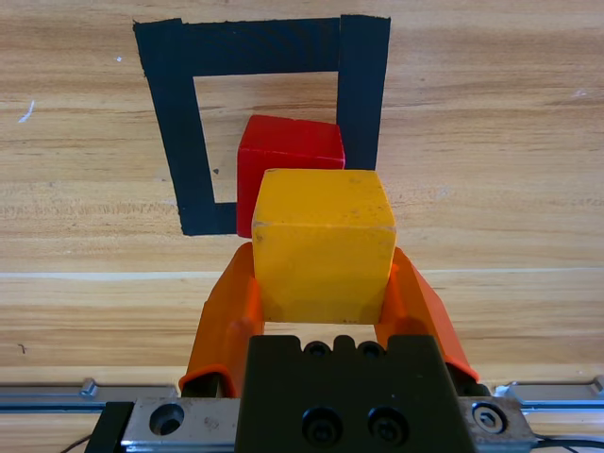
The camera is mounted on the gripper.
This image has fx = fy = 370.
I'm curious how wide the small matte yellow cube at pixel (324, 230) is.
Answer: 4.2 cm
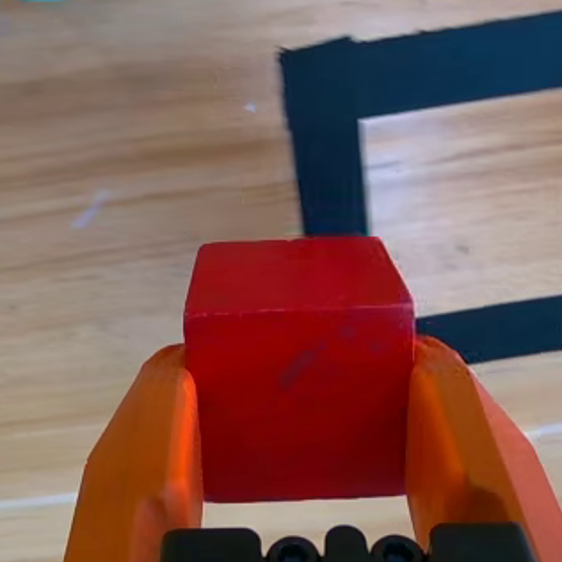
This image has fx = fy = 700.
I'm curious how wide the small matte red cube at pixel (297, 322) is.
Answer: 4.0 cm
